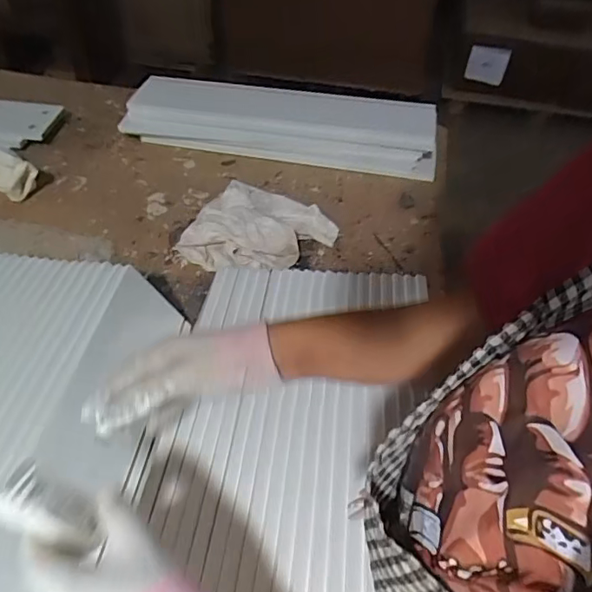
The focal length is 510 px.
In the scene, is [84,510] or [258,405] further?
[258,405]

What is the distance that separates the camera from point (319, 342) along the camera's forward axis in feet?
1.292

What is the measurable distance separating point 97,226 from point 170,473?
2.160 feet

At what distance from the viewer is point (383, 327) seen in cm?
40.6

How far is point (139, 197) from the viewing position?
1.056 m

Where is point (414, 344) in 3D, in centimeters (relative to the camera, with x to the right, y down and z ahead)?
(9.4, 3.8, 40.6)

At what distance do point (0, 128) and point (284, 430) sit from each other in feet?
3.709

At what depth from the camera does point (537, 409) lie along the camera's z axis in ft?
0.692

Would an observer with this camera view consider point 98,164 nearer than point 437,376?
No

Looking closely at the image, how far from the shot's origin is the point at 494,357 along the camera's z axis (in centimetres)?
25.7

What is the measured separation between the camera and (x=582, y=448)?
0.621 ft

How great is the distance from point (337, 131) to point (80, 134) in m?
0.668

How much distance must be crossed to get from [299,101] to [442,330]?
3.031 ft

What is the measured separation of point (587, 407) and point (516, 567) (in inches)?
2.66

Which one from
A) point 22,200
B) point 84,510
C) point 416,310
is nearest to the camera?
point 84,510

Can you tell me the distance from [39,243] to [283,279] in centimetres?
55.1

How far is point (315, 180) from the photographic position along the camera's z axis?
3.545ft

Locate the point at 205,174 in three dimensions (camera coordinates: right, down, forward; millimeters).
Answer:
(-202, -269, 1142)

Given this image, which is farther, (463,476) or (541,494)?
(463,476)

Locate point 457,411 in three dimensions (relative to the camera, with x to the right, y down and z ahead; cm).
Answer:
(7.7, 5.5, 24.4)

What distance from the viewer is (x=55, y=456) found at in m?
0.497

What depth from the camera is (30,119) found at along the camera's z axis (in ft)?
4.022

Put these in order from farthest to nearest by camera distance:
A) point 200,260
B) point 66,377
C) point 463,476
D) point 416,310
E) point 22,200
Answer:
point 22,200 > point 200,260 > point 66,377 > point 416,310 > point 463,476
